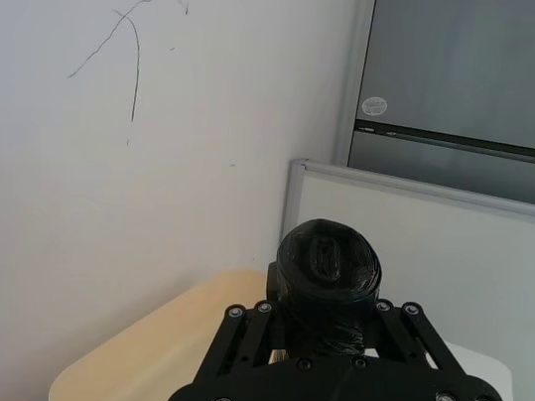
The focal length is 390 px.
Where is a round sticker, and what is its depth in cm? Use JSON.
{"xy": [375, 106], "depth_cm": 104.5}
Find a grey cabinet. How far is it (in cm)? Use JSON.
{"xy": [484, 70], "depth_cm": 96.2}
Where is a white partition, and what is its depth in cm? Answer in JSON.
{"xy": [484, 264], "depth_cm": 76.6}
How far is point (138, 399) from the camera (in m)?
0.484
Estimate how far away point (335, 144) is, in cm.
103.5
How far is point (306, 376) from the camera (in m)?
0.118
